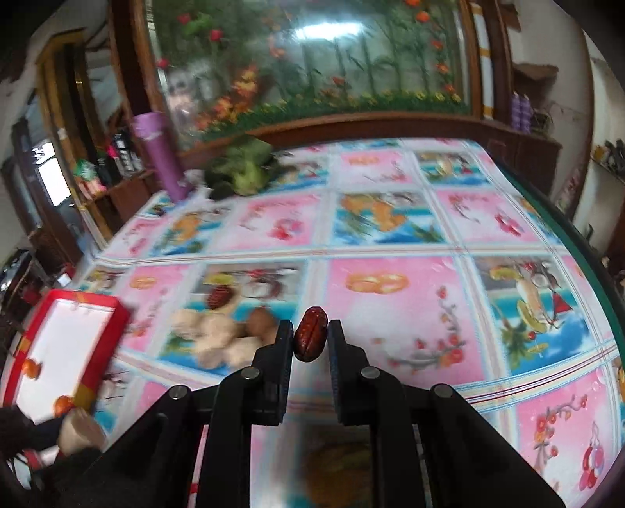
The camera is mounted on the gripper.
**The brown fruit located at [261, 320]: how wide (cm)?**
About 2.2cm across.

